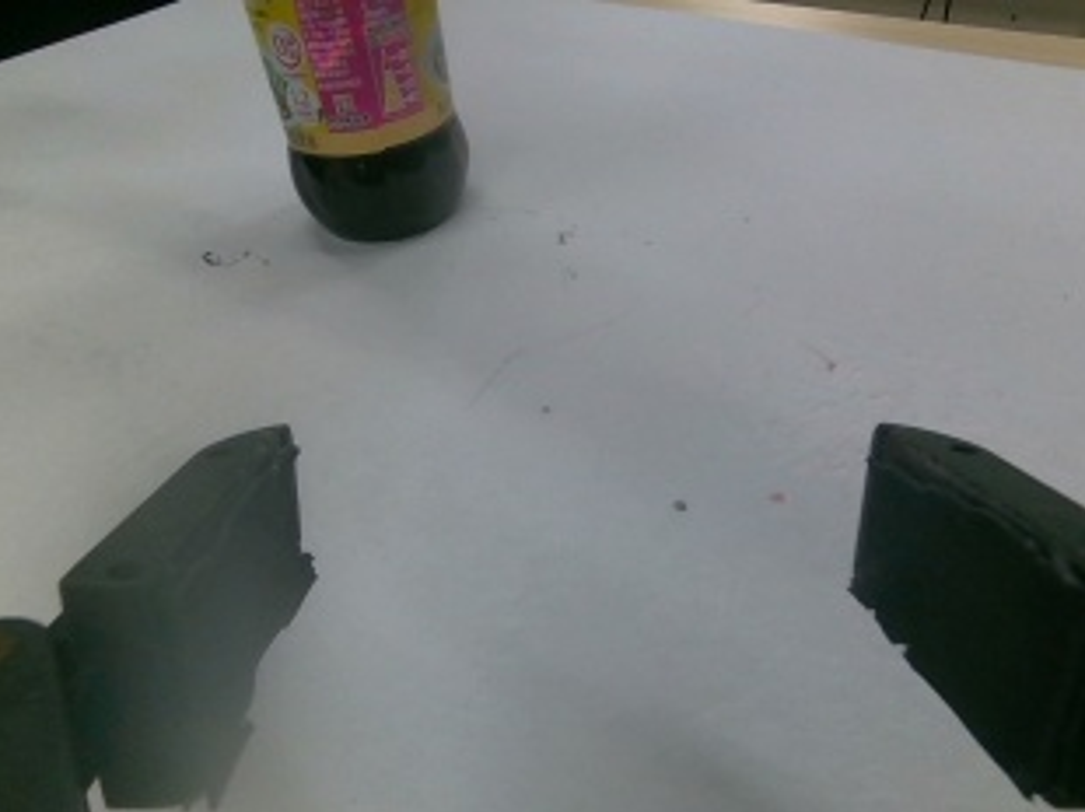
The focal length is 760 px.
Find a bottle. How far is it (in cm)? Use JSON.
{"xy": [355, 50], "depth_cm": 22.8}
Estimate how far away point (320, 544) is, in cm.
17.8
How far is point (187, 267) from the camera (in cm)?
27.9
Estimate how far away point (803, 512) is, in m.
0.169
